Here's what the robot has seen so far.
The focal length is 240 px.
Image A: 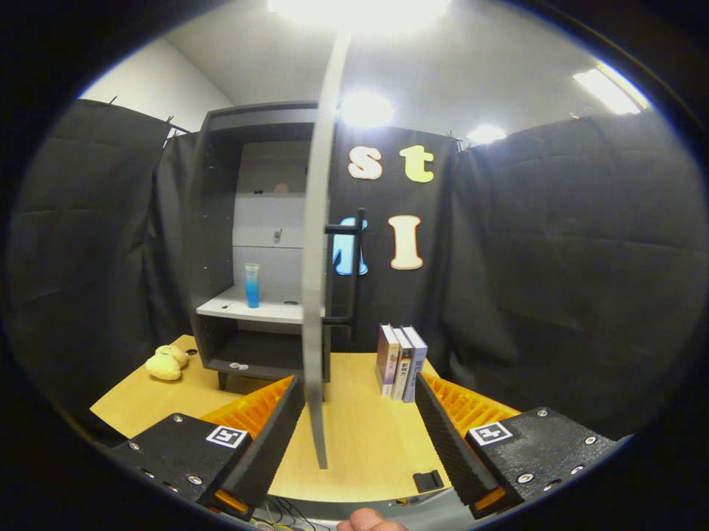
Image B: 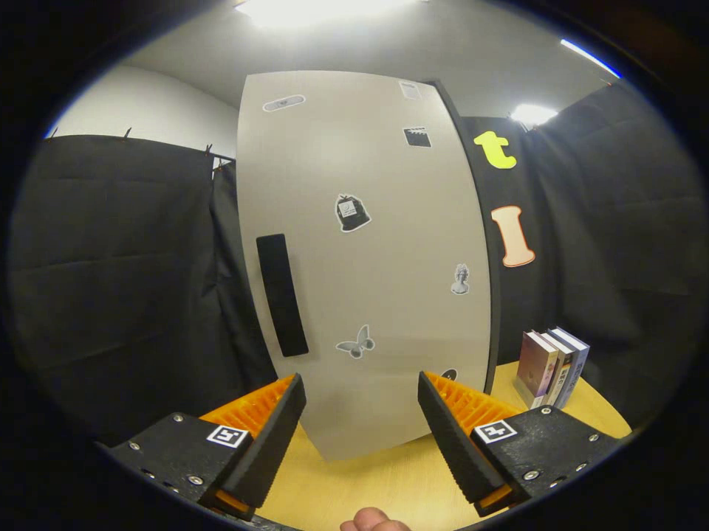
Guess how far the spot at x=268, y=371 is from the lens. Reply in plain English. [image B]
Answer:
The z-distance from the camera to the spot at x=268, y=371 is 38.2 in.
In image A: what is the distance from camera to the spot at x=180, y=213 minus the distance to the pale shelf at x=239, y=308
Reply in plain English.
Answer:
The depth gap between the pale shelf at x=239, y=308 and the farther spot at x=180, y=213 is 15.2 in.
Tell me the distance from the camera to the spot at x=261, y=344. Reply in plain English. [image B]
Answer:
The estimated depth of the spot at x=261, y=344 from the camera is 38.9 in.
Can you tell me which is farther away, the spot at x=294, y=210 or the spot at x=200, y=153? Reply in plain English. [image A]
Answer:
Between the spot at x=294, y=210 and the spot at x=200, y=153, the greater distance from the camera belongs to the spot at x=294, y=210.
